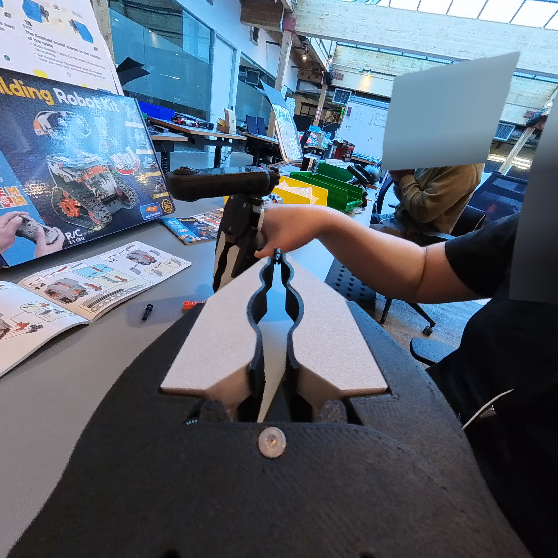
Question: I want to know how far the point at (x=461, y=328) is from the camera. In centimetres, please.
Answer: About 174.2 cm.

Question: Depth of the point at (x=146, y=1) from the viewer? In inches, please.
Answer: Close to 152.2 in.

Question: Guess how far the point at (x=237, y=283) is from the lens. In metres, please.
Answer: Its depth is about 0.107 m.

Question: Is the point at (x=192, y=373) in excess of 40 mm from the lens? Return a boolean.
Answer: True

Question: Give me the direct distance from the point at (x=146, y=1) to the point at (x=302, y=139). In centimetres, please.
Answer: Just about 333.7 cm.

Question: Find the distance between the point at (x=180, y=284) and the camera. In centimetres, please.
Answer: Roughly 37.3 cm.

